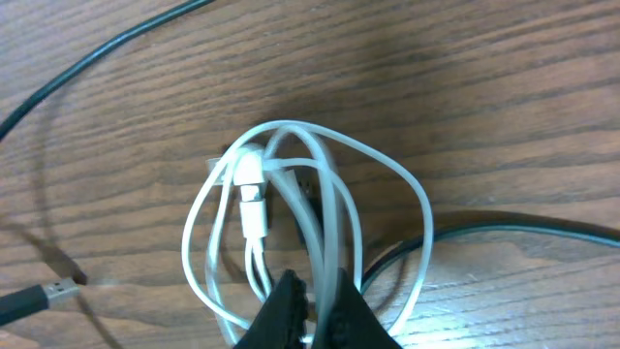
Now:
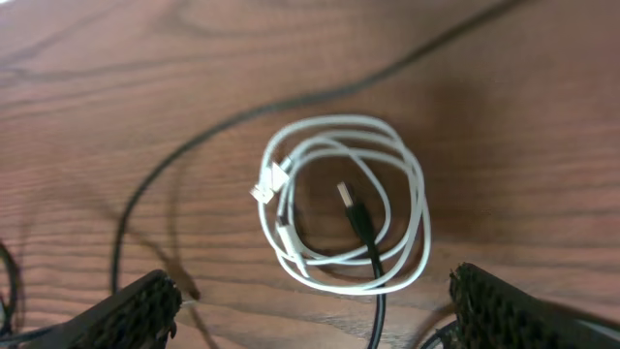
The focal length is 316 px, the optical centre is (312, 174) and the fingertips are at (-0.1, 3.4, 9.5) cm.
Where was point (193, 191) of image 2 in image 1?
[63, 150]
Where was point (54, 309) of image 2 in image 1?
out of view
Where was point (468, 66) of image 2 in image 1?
out of view
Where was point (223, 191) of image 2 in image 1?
[100, 144]
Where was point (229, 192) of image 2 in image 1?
[107, 144]
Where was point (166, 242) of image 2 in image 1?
[37, 221]
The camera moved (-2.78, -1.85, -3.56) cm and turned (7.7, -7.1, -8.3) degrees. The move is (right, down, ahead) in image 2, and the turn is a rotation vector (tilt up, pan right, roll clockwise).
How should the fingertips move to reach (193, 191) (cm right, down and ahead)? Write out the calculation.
Match in image 1: (63, 150)
Lens distortion: small
With the camera's turn undone = (63, 150) rotated by (-7.7, 7.1, 8.3) degrees = (125, 163)
Parallax in x = 125 - 193 = -68 px
Pixels from centre = 125 - 312 = -187 px
Depth = (focal length · move right - pixels from centre · move ahead) / parallax = (316 · (-2.78) - (-187) · (-3.56)) / (-68) = (-878.48 - 665.72) / (-68) = -1544.2 / (-68) = 22.7 cm
Right of the camera = (x - centre x) · depth / focal length = (193 - 312) · 22.7 / 316 = -8.5 cm
Down from the camera = (y - centre y) · depth / focal length = (191 - 174) · 22.7 / 316 = 1.2 cm
From the fingertips = (right, down, depth) - fingertips = (-8.5, 1.2, 22.7) - (-0.1, 3.4, 9.5) = (-8.4, -2.2, 13.2) cm
Would closing now pinch that exact spot? no
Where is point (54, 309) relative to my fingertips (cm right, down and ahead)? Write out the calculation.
Match in image 1: out of view, so can't triangulate
Estimated depth ≈ 23.4 cm
Right of the camera ≈ -19.4 cm
Down from the camera ≈ 10.2 cm
From the fingertips = (right, down, depth) - fingertips = (-19.4, 10.2, 23.4) - (-0.1, 3.4, 9.5) = (-19.3, 6.8, 13.9) cm
Would closing now pinch that exact spot? no
